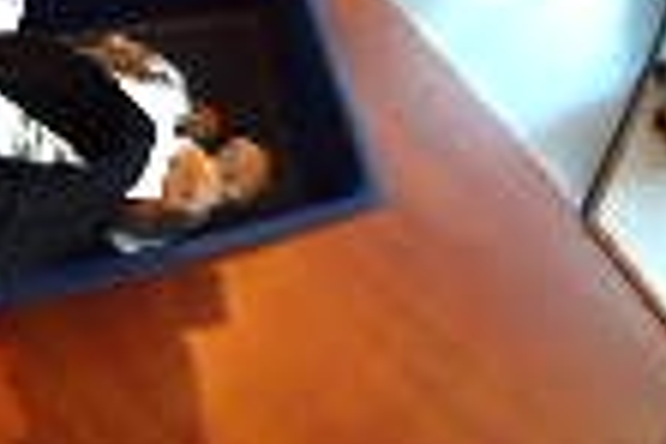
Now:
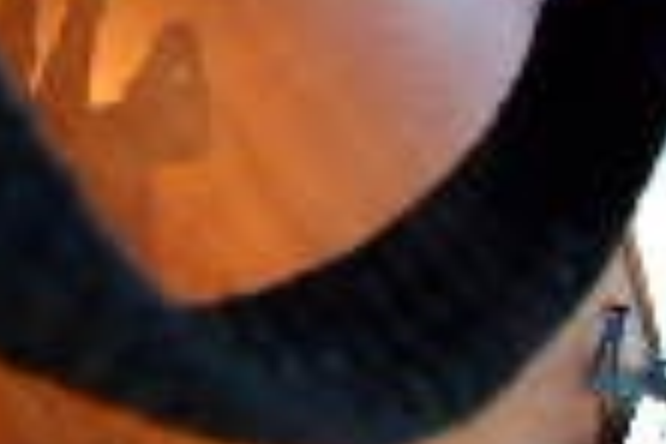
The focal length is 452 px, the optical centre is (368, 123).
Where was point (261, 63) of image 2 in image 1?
[422, 323]
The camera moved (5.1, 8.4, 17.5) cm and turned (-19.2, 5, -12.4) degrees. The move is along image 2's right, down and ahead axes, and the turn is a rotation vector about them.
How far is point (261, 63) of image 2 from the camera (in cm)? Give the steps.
Match in image 1: (422, 323)
Lens distortion: too large to triangulate
Depth by eye ~ 26.2 cm
